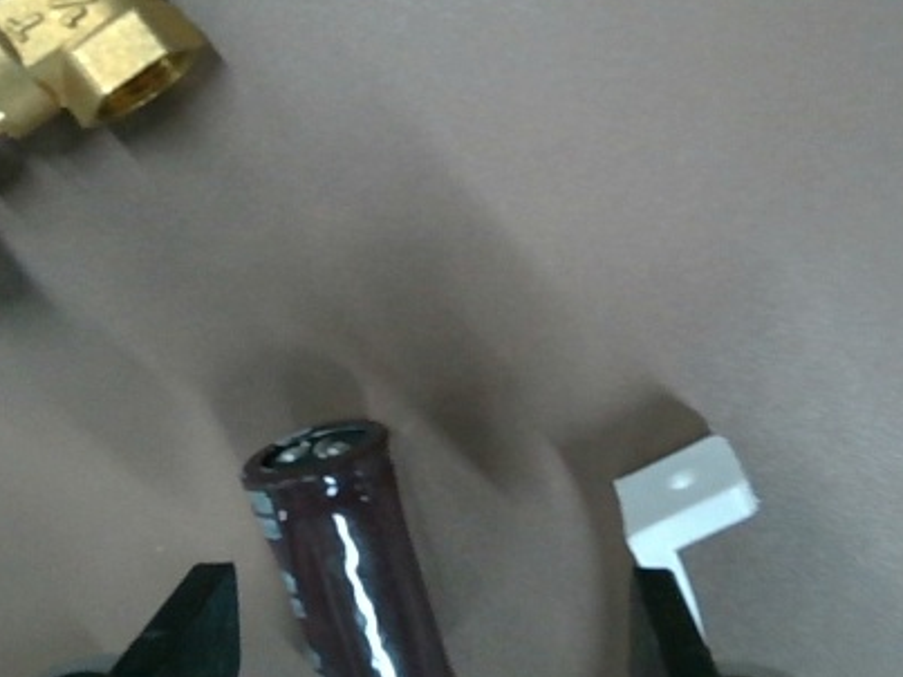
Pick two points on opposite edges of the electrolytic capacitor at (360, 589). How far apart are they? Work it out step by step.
Actual size ≈ 2.5 cm
Edges: (294, 612), (420, 570)
Size in pixels = sqrt((420 - 294)^2 + (612 - 570)^2) = 133 px
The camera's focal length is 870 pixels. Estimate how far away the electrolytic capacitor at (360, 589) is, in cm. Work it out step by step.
Depth = focal length * actual size / size in pixels = 870 * 2.5 / 133 = 16.4 cm
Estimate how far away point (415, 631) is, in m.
0.17
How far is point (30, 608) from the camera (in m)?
0.19
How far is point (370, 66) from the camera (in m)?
0.17
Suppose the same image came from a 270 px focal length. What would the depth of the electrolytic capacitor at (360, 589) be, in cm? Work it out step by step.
Depth = focal length * actual size / size in pixels = 270 * 2.5 / 133 = 5.1 cm
